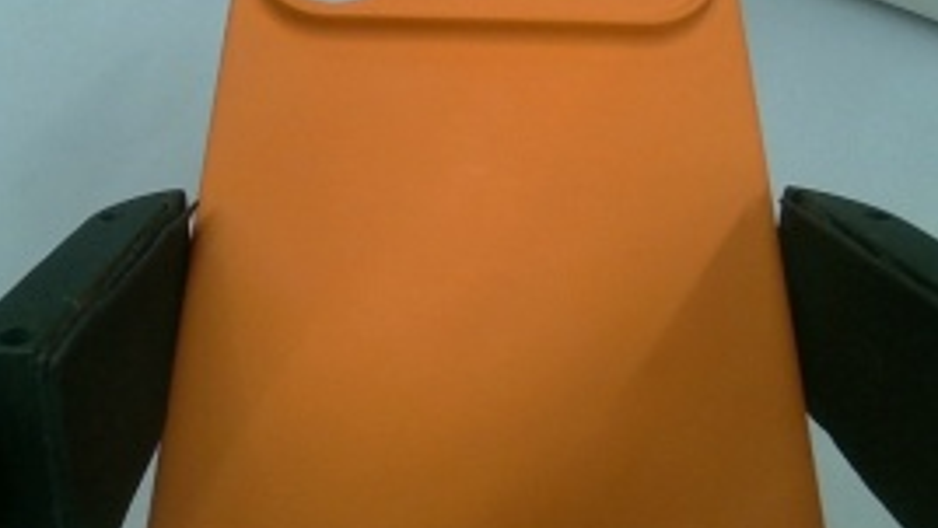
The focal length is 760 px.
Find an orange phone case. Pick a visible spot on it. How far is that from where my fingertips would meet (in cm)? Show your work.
Where the fingertips would meet: pixel (464, 239), depth ≈ 11.4 cm
Orange phone case: pixel (488, 414), depth ≈ 7.9 cm
Ahead = object depth − fingertip depth = 7.9 − 11.4 = -3.5 cm
Right of the fingertips ≈ 0.0 cm
Down from the fingertips ≈ 1.6 cm
Straight-line distance = √(ahead² + right² + down²) = √((-3.5)² + 0.0² + 1.6²) = 3.8 cm
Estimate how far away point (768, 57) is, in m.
0.225
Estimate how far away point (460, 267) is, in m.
0.085
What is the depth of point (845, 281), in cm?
7.7
